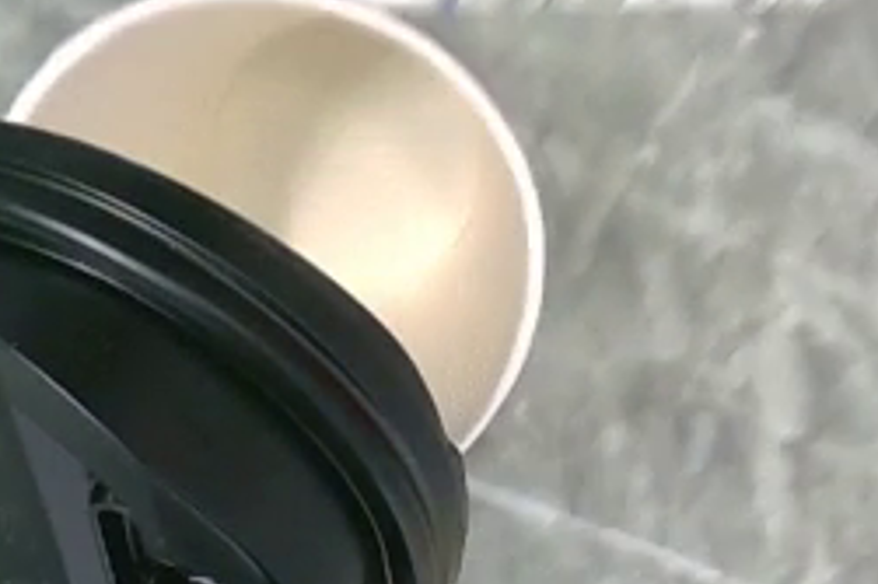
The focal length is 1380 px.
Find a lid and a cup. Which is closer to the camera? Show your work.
Lid: pixel (61, 400), depth ≈ 13.0 cm
Cup: pixel (288, 103), depth ≈ 30.9 cm
Comparison: 13.0 < 30.9
Closer to the camera: lid
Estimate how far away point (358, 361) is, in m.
0.136
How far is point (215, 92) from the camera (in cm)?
31.0
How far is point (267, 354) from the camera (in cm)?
13.1
